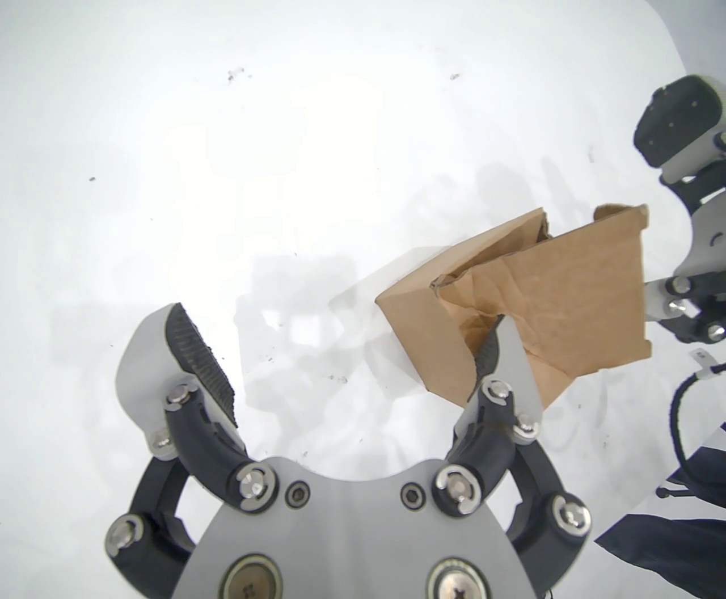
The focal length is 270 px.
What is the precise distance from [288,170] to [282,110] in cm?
4.3

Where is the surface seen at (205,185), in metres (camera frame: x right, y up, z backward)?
(-0.094, 0.077, -0.169)

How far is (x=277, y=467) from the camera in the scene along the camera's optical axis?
6.1 centimetres

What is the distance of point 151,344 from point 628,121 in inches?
18.50

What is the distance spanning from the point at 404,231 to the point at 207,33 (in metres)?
0.194

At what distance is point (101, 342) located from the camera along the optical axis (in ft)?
0.500

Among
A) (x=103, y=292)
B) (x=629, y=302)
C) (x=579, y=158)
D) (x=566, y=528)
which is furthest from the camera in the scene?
(x=579, y=158)

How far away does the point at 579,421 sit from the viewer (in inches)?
9.31

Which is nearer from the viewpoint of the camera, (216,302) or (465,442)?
(465,442)

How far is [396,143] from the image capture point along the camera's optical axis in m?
0.202

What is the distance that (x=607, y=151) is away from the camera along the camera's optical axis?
259 mm

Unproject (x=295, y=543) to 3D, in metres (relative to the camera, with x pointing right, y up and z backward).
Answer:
(-0.011, -0.044, -0.048)

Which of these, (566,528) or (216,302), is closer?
(566,528)

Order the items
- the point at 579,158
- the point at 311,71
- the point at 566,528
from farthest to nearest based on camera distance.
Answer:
the point at 579,158 → the point at 311,71 → the point at 566,528

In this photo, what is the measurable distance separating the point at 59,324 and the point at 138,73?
0.165 m

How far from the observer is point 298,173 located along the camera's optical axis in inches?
7.24

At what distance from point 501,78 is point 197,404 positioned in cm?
33.0

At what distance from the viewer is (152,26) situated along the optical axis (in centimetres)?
16.2

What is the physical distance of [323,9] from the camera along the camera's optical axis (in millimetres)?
192

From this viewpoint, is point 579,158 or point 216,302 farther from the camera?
point 579,158

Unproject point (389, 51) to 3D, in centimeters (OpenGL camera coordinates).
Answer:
(2.9, 20.1, -20.4)

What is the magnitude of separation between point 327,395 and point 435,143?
0.207m

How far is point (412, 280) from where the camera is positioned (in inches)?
6.49
